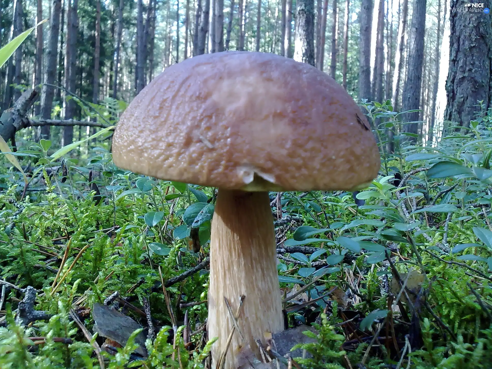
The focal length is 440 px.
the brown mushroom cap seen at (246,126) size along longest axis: 0.103 m
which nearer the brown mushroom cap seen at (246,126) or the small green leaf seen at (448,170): The brown mushroom cap
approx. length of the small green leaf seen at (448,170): 0.021 m
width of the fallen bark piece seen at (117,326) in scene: 0.015 m
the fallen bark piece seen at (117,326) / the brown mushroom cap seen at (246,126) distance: 0.135 m
